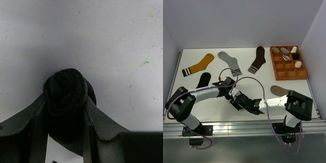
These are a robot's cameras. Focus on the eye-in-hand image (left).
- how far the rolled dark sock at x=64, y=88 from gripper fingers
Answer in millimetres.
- 22 mm.
